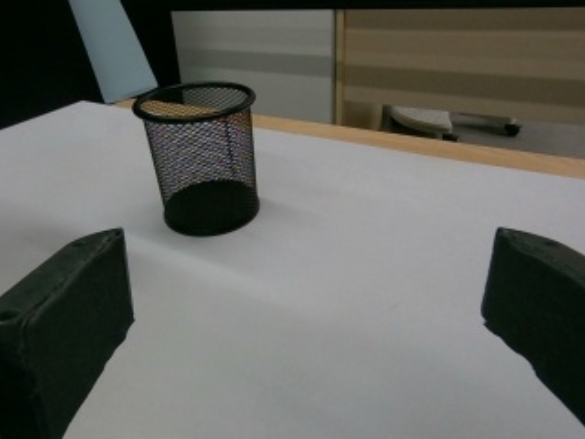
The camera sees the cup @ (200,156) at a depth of 27.6 centimeters.
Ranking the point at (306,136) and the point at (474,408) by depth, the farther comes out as the point at (306,136).
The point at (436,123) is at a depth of 188.4 centimeters.
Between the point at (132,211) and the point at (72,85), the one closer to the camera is the point at (132,211).
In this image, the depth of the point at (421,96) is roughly 141.7 centimeters.
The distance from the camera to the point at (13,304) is 5.9 centimeters.
